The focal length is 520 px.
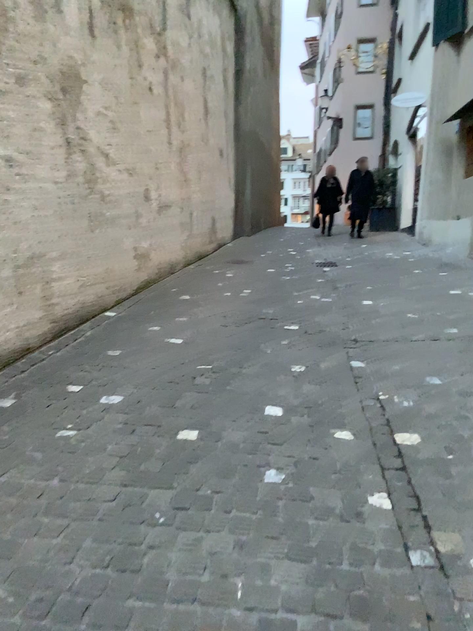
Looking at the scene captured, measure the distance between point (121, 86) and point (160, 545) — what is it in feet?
13.8

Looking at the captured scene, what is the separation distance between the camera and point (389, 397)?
117 inches

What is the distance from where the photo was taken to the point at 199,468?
2.19 m

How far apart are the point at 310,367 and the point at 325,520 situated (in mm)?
1594

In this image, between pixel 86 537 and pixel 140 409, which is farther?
pixel 140 409

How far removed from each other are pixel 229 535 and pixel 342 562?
1.25 ft

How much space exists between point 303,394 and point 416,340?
55.6 inches

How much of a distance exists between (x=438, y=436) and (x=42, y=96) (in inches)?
126

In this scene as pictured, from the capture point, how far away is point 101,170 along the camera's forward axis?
4375 millimetres

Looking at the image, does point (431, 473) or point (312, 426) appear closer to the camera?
point (431, 473)

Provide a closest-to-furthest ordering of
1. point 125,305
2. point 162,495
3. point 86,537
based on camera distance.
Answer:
point 86,537 < point 162,495 < point 125,305

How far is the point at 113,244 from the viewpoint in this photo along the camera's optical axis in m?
4.68

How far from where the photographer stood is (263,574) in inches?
63.1

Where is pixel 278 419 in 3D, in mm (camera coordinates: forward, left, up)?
(2668, -219, -565)

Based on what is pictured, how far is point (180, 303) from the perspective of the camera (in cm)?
495

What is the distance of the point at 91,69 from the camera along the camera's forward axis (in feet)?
13.8

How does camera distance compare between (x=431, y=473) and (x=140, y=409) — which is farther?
(x=140, y=409)

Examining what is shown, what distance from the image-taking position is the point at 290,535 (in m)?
1.78

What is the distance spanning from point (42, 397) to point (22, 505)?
1012 mm

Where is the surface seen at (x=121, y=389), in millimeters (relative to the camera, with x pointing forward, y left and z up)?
(2979, 656, -462)

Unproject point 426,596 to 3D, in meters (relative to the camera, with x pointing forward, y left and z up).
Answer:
(1.54, -0.56, -0.85)

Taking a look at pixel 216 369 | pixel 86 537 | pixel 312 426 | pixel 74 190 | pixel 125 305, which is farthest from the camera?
pixel 125 305

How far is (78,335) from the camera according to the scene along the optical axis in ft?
13.0
